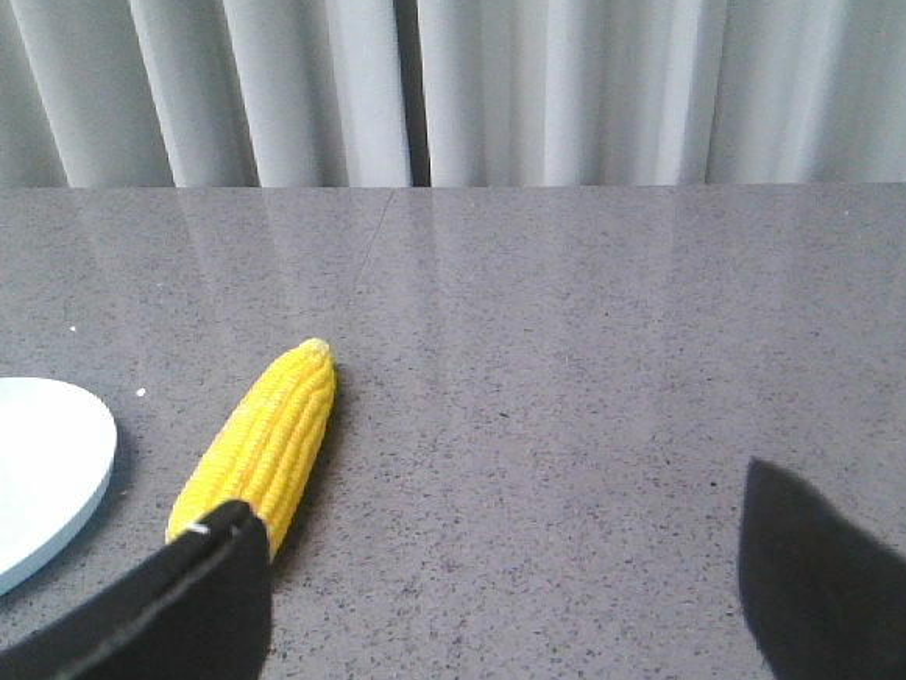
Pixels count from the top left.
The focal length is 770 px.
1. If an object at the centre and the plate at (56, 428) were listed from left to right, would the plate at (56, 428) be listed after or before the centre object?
before
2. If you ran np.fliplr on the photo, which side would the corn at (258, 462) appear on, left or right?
right
